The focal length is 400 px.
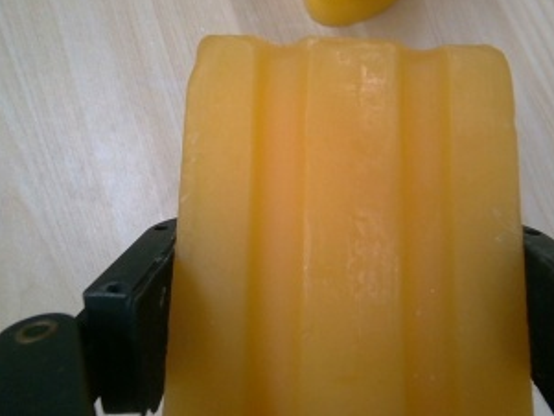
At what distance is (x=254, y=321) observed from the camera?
0.073 metres

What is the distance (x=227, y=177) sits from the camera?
0.253 ft

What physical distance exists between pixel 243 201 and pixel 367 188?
0.023m

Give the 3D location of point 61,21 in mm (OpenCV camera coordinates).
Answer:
(-92, -81, 177)

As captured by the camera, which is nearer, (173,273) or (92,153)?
(173,273)

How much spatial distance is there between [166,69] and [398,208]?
0.434 feet

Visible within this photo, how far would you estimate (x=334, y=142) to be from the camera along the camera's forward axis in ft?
0.251

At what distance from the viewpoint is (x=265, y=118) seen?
80mm

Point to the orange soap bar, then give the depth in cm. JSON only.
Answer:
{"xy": [352, 238], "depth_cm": 7.3}

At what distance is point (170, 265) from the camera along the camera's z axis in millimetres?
78

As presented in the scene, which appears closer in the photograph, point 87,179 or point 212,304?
point 212,304

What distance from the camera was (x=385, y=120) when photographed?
0.077 meters

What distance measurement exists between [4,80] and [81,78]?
1.27 inches

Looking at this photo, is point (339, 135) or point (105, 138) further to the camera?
point (105, 138)

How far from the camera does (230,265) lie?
7.5 cm

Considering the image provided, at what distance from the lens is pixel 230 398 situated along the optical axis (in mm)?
71

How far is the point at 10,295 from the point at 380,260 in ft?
0.490

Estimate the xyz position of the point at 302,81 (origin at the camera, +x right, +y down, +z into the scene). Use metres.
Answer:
(0.005, -0.025, 0.080)
